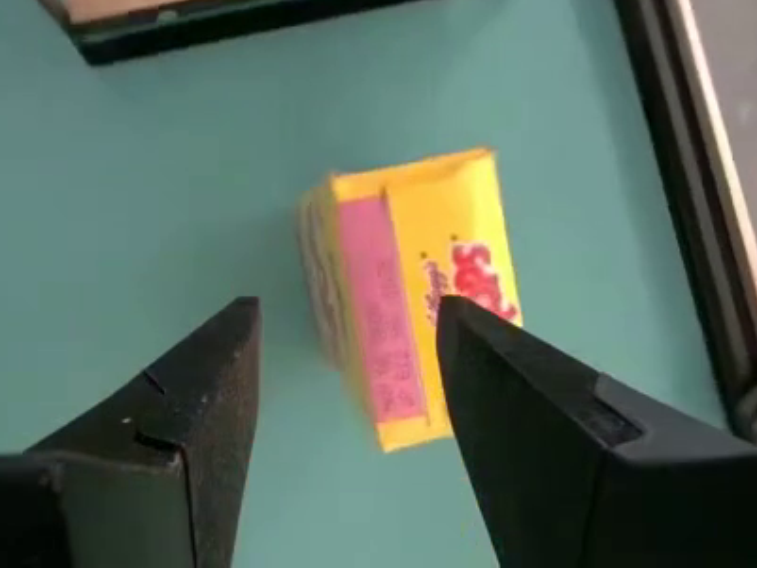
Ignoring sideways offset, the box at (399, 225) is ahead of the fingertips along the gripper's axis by 45 mm.
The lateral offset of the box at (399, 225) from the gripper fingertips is 12 mm right.
